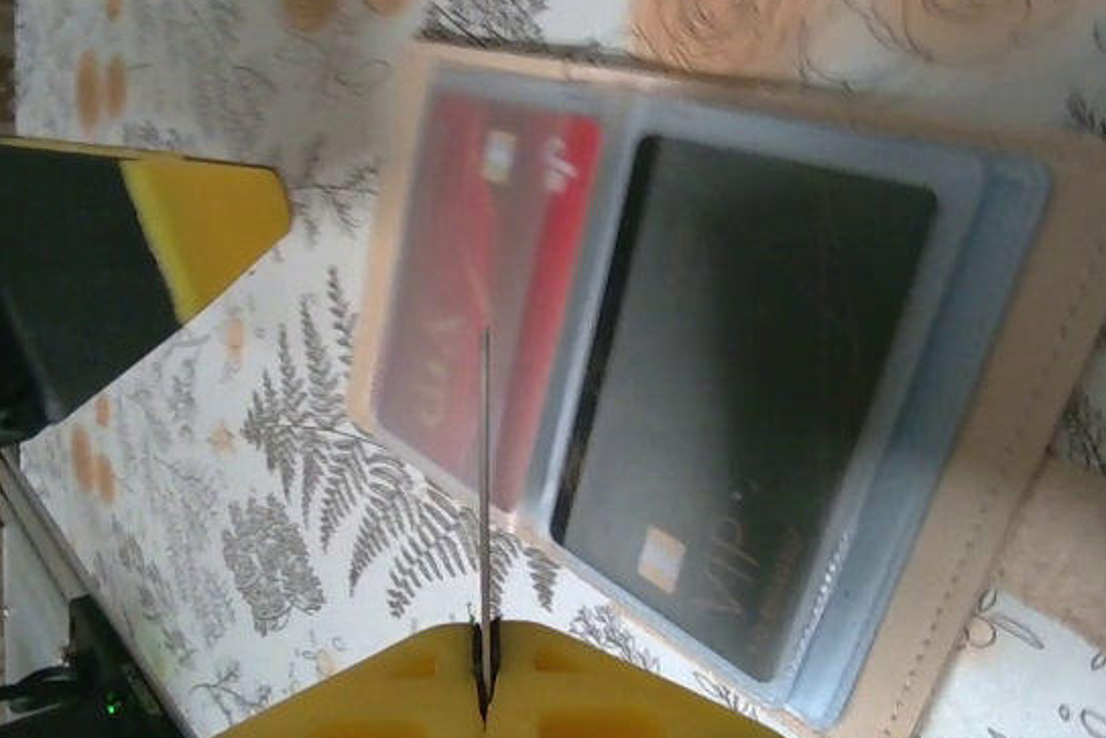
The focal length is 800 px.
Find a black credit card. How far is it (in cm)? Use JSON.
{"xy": [763, 271], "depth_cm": 13.2}
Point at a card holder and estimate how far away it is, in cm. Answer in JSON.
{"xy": [976, 381], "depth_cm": 11.6}
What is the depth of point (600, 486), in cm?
16.1
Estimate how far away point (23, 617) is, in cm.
58.1
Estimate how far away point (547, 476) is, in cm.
17.2
